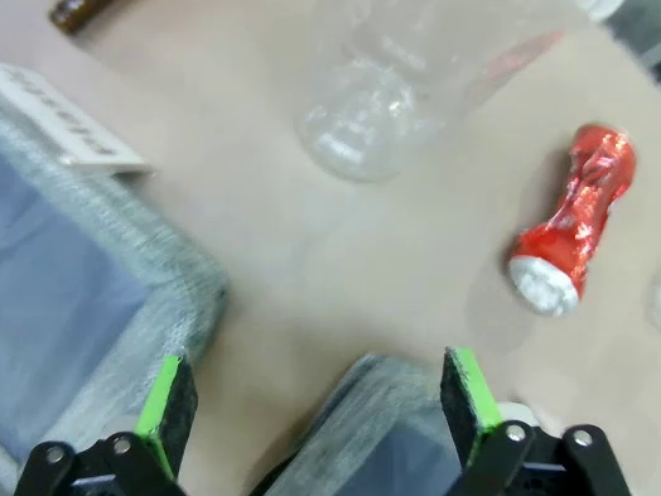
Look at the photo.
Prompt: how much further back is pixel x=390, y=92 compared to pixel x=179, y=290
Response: Looks like 0.121 m.

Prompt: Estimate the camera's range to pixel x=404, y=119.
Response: 0.280 m or so.

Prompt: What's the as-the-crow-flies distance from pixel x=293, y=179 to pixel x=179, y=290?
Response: My estimate is 0.126 m.

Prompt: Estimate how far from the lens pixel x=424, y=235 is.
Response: The depth is 0.276 m.

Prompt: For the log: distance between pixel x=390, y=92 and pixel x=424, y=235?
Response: Best guess: 0.094 m.

